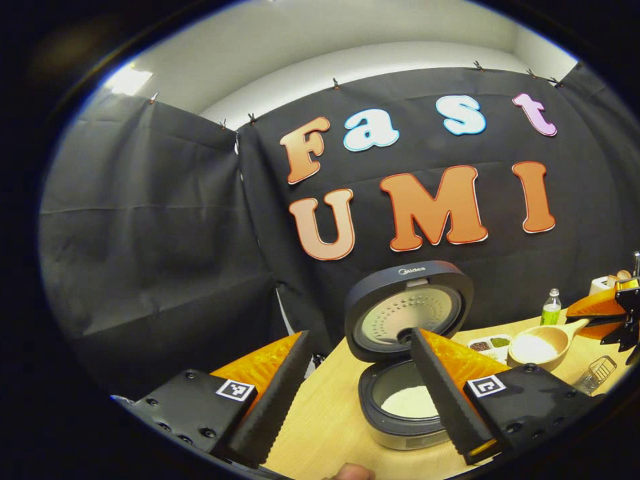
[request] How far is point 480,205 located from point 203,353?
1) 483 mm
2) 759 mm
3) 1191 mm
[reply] 3) 1191 mm
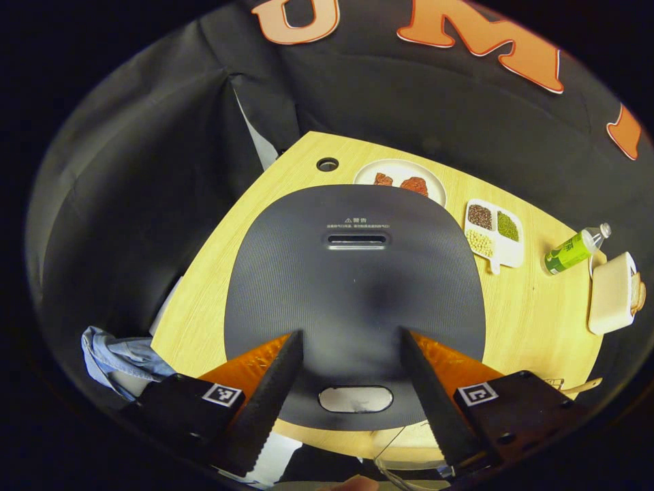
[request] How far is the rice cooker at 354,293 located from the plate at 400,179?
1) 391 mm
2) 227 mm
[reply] 1) 391 mm
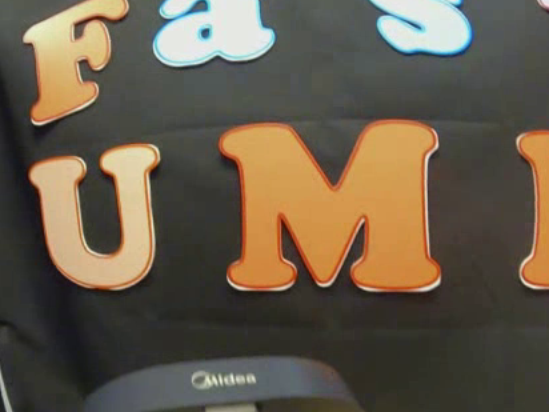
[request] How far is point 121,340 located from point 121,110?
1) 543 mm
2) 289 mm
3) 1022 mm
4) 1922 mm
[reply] 1) 543 mm
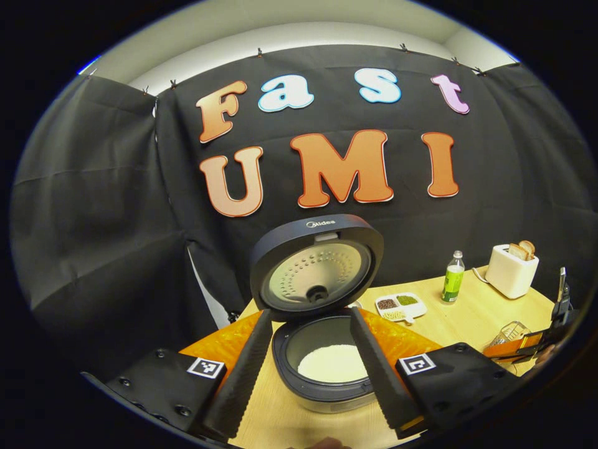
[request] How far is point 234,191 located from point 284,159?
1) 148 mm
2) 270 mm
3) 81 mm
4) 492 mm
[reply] 2) 270 mm
